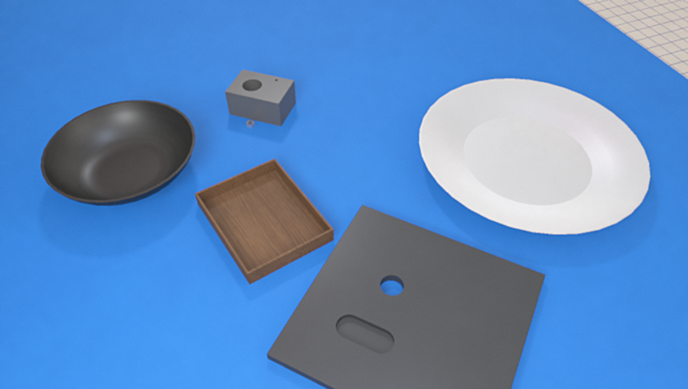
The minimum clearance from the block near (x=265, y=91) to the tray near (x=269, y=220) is 0.074 meters.
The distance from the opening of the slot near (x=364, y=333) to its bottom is 0.005 meters.
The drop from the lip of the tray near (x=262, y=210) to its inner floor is 0.016 meters.
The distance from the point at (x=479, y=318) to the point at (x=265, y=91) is 0.364 meters.
